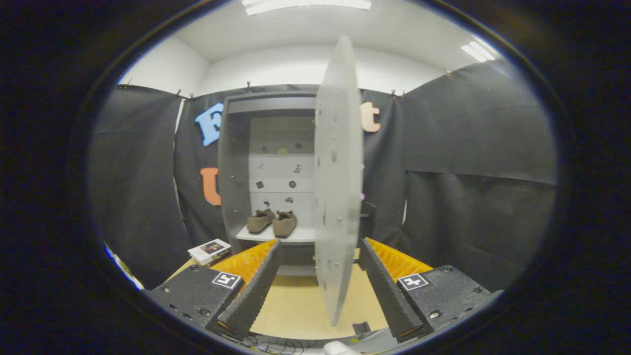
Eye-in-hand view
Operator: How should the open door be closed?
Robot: Push it gently on its hinges
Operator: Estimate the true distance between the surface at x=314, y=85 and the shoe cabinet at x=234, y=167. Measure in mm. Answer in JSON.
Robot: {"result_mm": 966}
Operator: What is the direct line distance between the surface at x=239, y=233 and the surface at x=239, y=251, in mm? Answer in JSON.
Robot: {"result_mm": 109}
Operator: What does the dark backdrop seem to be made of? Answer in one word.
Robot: Fabric
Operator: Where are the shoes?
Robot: On a shelf inside the cabinet
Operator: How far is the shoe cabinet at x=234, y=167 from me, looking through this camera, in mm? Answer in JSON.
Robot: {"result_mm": 611}
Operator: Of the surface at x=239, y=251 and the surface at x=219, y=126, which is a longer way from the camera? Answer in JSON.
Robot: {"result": "surface at x=219, y=126"}
